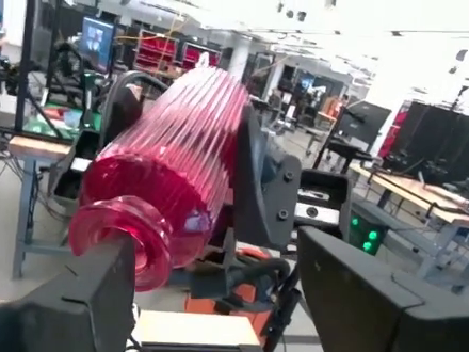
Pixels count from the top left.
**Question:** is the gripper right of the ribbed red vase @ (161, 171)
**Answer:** yes

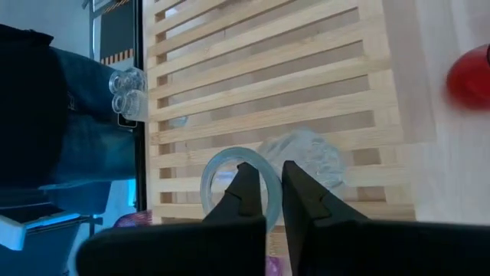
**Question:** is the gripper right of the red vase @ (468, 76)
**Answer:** no

